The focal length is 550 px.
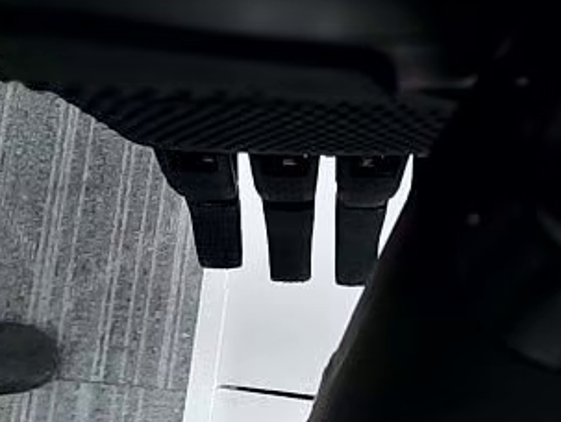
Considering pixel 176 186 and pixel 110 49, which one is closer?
pixel 110 49

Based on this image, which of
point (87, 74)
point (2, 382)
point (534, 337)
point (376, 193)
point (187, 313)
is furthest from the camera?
point (187, 313)

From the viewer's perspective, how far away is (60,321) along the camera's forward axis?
0.567 metres

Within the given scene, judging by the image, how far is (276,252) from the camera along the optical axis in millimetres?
177

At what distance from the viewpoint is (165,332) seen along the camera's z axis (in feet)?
1.988

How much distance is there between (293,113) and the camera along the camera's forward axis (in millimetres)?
75

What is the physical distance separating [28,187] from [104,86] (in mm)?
569

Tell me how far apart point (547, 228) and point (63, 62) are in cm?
4.7

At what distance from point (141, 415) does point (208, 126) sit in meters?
0.561

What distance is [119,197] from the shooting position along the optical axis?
0.620m

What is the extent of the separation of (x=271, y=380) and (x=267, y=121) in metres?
0.356

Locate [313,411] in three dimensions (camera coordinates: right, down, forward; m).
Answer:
(0.003, 0.021, 0.055)

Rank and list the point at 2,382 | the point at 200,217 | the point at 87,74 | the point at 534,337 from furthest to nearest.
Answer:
the point at 2,382 > the point at 200,217 > the point at 87,74 > the point at 534,337

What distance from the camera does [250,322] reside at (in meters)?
0.467

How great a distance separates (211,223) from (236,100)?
95 millimetres

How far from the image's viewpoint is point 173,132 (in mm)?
85

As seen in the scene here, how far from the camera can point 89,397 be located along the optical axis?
1.838ft

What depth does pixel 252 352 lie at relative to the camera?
1.485ft

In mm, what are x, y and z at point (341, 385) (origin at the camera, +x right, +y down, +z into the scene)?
(6, 16, 49)

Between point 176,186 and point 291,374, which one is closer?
point 176,186

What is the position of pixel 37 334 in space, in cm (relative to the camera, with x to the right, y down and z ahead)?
(-23.8, 12.2, 55.4)

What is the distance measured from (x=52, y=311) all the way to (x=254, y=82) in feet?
1.863

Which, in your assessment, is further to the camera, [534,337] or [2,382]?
[2,382]
